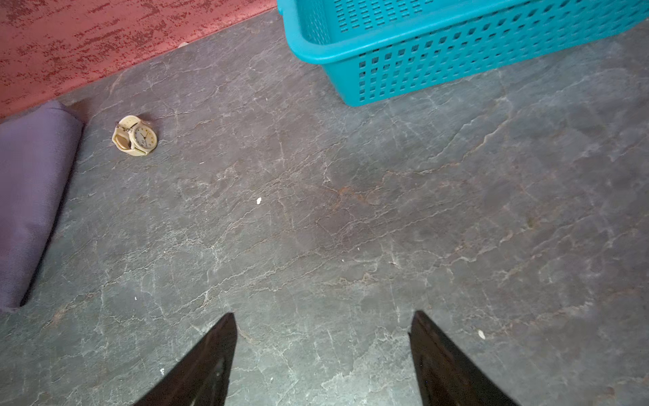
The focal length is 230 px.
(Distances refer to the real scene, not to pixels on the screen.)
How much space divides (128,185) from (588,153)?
503 millimetres

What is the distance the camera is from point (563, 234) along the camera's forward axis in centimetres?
18.8

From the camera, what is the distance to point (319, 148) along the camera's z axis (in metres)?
0.259

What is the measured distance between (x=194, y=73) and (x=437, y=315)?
418 millimetres

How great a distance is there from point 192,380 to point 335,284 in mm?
157

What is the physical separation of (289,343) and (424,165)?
0.667 feet

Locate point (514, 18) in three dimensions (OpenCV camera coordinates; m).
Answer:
(0.148, -0.127, 0.174)

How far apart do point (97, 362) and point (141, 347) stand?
54 millimetres

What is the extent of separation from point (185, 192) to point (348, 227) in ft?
0.671

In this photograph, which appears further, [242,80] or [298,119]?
[242,80]

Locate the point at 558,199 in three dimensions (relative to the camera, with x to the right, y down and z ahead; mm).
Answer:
(204, 2, 196)

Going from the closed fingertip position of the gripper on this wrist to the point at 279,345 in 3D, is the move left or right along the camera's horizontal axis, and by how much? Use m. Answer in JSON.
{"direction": "left", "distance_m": 0.036}

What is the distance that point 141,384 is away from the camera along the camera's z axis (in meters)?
0.225

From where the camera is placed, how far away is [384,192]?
22.9cm

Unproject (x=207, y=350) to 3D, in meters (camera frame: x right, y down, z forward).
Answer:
(-0.038, 0.047, 0.075)

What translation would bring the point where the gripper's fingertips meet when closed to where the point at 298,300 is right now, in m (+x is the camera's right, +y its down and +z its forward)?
(-0.020, 0.041, 0.122)

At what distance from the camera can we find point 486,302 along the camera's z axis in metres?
0.185

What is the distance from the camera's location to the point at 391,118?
25.1 centimetres

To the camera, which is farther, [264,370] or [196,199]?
[196,199]

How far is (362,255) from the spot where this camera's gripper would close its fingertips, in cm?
12.9

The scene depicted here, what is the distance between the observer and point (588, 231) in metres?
0.185

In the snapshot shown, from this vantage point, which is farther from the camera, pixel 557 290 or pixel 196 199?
pixel 196 199

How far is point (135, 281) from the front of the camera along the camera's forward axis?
0.260 m

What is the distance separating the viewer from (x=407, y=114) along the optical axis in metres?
0.248

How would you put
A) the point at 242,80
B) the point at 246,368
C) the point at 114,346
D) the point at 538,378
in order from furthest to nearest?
the point at 242,80, the point at 114,346, the point at 246,368, the point at 538,378

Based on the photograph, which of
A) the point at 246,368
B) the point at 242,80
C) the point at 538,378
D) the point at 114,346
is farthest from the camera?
the point at 242,80

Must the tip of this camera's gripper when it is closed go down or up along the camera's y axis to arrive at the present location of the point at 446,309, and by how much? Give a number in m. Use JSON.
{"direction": "down", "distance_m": 0.037}
